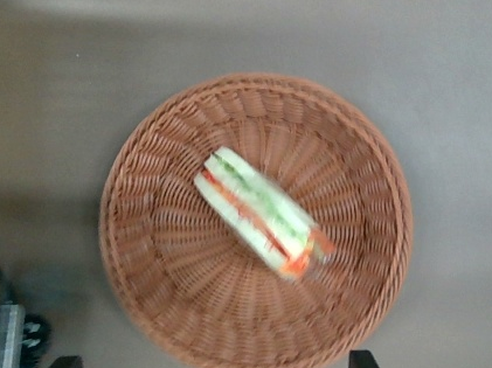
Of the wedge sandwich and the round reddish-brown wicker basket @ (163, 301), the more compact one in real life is the wedge sandwich.
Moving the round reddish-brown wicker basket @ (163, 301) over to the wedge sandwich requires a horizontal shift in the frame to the right.
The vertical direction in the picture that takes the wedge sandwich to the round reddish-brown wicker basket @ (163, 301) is down.
